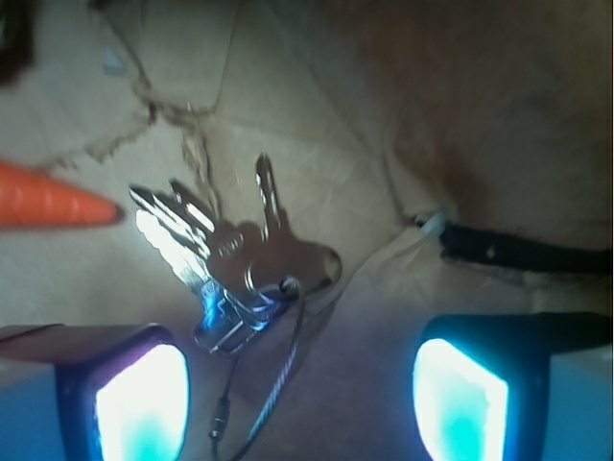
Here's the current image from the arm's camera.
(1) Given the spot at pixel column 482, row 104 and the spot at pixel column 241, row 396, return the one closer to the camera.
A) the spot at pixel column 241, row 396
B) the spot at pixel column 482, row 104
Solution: B)
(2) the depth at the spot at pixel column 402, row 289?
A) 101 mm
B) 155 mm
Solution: A)
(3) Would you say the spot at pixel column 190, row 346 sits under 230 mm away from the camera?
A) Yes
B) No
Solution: A)
